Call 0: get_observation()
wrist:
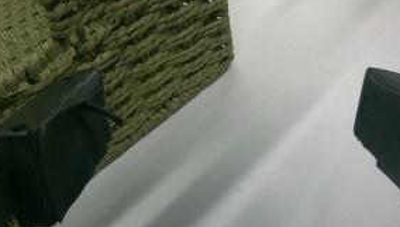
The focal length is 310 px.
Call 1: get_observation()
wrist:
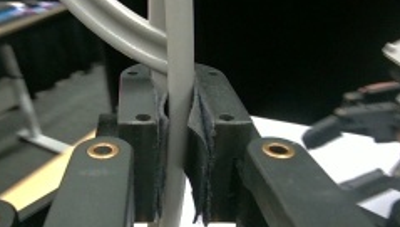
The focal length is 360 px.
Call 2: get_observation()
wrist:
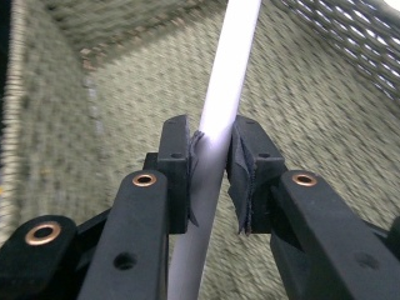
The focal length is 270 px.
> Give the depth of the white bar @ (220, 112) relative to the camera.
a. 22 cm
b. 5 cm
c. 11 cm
c
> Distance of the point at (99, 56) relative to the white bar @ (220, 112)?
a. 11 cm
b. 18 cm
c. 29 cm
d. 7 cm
c
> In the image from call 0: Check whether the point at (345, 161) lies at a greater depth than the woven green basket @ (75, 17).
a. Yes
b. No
a
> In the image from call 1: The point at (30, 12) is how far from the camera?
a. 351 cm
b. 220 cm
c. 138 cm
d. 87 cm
c
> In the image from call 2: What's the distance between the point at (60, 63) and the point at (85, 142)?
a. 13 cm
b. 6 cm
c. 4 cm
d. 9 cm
d
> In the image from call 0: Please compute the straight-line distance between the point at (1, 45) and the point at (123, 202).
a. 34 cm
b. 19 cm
b
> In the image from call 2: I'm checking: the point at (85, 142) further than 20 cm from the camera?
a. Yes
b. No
a
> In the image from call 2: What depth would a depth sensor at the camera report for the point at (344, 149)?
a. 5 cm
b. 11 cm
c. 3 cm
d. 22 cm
d
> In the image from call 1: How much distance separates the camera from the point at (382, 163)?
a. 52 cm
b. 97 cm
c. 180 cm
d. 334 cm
a
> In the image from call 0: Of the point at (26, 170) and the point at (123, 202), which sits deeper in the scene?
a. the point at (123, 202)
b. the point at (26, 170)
a
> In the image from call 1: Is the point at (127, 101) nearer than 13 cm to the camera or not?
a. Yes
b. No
a
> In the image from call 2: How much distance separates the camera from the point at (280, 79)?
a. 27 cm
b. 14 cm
a
